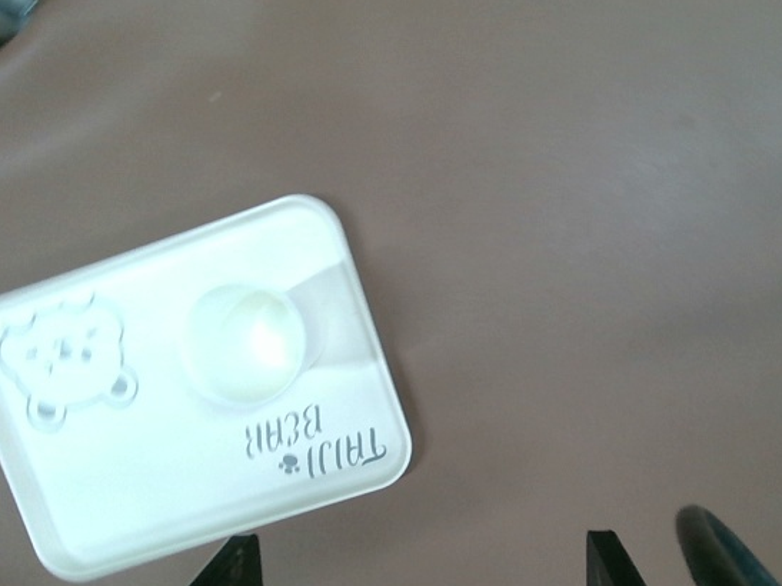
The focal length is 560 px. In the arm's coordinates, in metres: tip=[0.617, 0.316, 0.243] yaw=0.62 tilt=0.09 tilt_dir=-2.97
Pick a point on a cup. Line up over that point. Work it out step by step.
Cup: pixel (250, 340)
Going straight down, the gripper lands at: (468, 395)
Offset right in the picture: about -0.160 m
Offset up in the picture: about 0.041 m
Picture right, in the arm's axes = (cos(yaw), sin(yaw)) = (cos(0.62), sin(0.62)) = (0.814, 0.581)
Picture up, in the arm's axes = (-sin(yaw), cos(yaw)) = (-0.581, 0.814)
Move = offset right * picture right + offset up * picture up = -0.160 * (0.814, 0.581) + 0.041 * (-0.581, 0.814) = (-0.154, -0.060) m
Goal = tip + move = (0.617, 0.316) + (-0.154, -0.060) = (0.463, 0.256) m
Length of the move = sqrt((-0.154)^2 + (-0.060)^2) = 0.165 m
Lined up before the move (within 0.02 m)? 0.165 >= 0.02, so no
